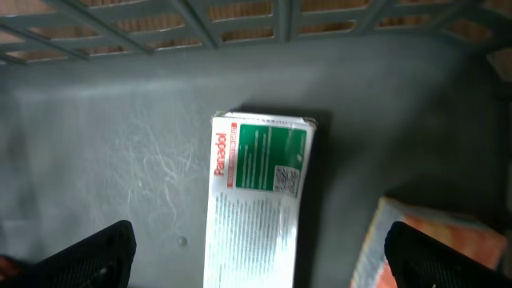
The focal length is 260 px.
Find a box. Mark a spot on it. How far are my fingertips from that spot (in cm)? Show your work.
Where the fingertips would meet: pixel (255, 236), depth ≈ 9.5 cm
Box: pixel (260, 142), depth ≈ 13.0 cm
Forward = object depth - fingertip depth = 13.0 - 9.5 = 3.5 cm
Right of the fingertips ≈ 0.2 cm
Down from the fingertips ≈ -3.5 cm
Distance = √(forward² + right² + down²) = √(3.5² + 0.2² + (-3.5)²) = 5.0 cm
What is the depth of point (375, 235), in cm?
14.1
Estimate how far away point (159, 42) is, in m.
0.121
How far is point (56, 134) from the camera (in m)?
0.162
